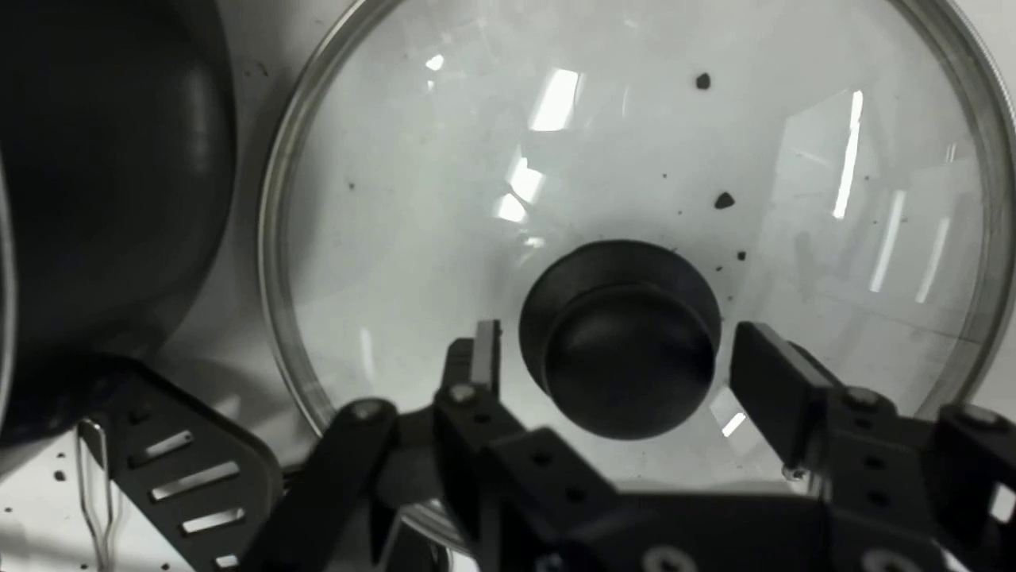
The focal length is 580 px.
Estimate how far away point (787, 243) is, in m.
0.20
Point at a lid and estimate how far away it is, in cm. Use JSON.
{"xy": [756, 141], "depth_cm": 18.6}
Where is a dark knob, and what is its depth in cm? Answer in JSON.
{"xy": [619, 326], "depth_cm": 16.4}
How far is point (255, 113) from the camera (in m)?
0.20
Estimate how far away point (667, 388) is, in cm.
16.7
